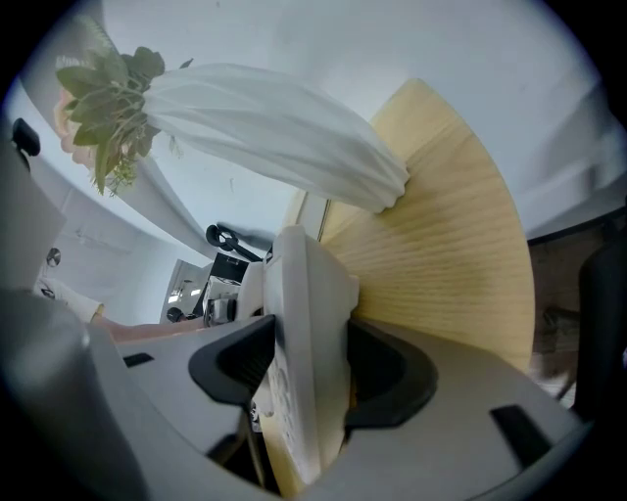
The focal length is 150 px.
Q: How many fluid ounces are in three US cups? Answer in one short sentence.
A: Three US cups are 24 US fluid ounces.
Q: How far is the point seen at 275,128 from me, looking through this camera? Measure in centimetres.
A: 6.4 centimeters
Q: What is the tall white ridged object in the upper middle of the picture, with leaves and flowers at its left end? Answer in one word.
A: Vase
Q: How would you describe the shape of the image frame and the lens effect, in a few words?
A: Round fisheye view with dark corners
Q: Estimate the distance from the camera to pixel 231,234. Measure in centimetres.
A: 92.1 centimeters
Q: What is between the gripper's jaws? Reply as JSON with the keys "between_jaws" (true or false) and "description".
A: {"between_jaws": true, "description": "a white object with a smooth, rounded edge"}
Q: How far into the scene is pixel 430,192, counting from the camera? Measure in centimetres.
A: 8.0 centimeters
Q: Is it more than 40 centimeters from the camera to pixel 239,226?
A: yes
